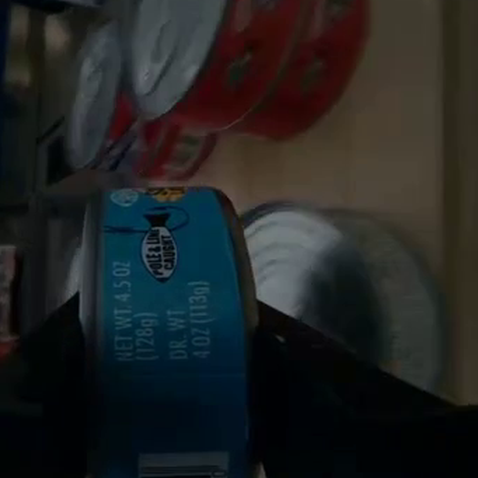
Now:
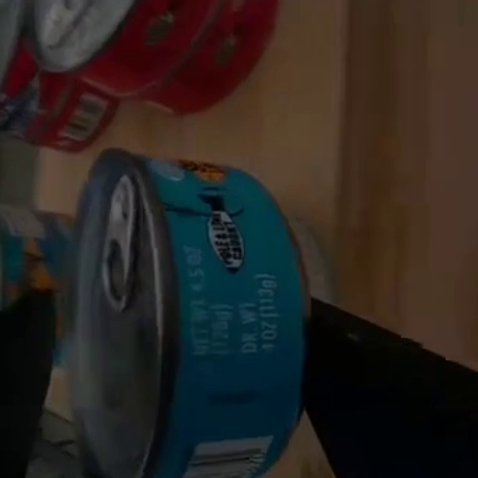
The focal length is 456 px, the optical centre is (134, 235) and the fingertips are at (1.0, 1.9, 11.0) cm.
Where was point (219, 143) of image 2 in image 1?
[315, 166]
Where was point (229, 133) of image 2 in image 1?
[324, 155]
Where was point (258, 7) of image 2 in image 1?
[341, 31]
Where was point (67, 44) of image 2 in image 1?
[158, 92]
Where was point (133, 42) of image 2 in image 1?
[214, 86]
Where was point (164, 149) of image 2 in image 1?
[262, 175]
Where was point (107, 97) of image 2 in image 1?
[202, 133]
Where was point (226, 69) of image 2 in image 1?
[315, 94]
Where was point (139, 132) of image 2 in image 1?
[238, 159]
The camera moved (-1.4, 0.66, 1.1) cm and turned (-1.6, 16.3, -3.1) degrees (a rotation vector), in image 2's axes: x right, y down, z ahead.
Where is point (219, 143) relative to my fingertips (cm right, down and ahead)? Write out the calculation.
In image 1: (315, 166)
Lens distortion: small
With the camera's turn undone = (315, 166) rotated by (1.6, -16.3, 3.1) degrees = (181, 164)
Disparity in x = 181 - 219 = -38 px
Pixels from centre = 181 - 134 = 47 px
Depth = (focal length * move right - pixels from centre * move ahead) / disparity = (456 * (-1.4) - 47 * 1.1) / (-38) = (-638.4 - 51.7) / (-38) = -690.1 / (-38) = 18.2 cm
Right of the camera = (x - centre x) * depth / focal length = (219 - 134) * 18.2 / 456 = 3.4 cm
Down from the camera = (y - centre y) * depth / focal length = (143 - 235) * 18.2 / 456 = -3.7 cm
From the fingertips = (right, down, depth) - fingertips = (3.4, -3.7, 18.2) - (1.0, 1.9, 11.0) = (2.4, -5.6, 7.2) cm
If I closed now, would that point be between the fingertips? no
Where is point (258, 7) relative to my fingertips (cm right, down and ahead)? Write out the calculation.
In image 1: (341, 31)
Lens distortion: small
With the camera's turn undone = (341, 31) rotated by (1.6, -16.3, 3.1) degrees = (211, 41)
Disparity in x = 211 - 258 = -47 px
Pixels from centre = 211 - 134 = 77 px
Depth = (focal length * move right - pixels from centre * move ahead) / disparity = (456 * (-1.4) - 77 * 1.1) / (-47) = (-638.4 - 84.7) / (-47) = -723.1 / (-47) = 15.4 cm
Right of the camera = (x - centre x) * depth / focal length = (258 - 134) * 15.4 / 456 = 4.2 cm
Down from the camera = (y - centre y) * depth / focal length = (7 - 235) * 15.4 / 456 = -7.7 cm
From the fingertips = (right, down, depth) - fingertips = (4.2, -7.7, 15.4) - (1.0, 1.9, 11.0) = (3.2, -9.6, 4.4) cm
If I closed now, would that point be between the fingertips? no
